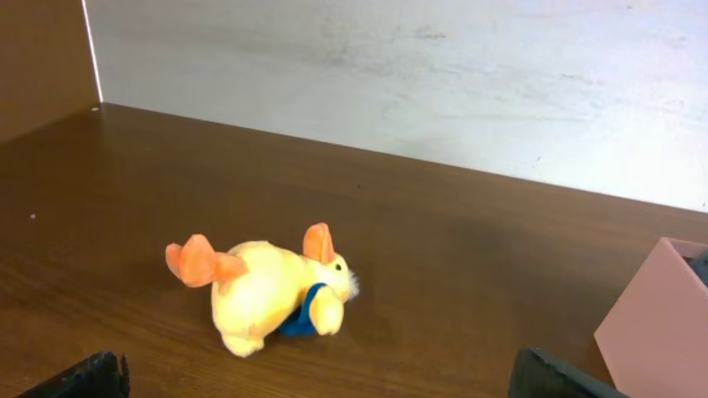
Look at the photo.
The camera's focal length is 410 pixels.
the yellow plush duck forward distance from tips along the approach axis: 6.3 inches
the box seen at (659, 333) separation from fingertips: 11.2 inches
the yellow plush duck left or right of hand: Left
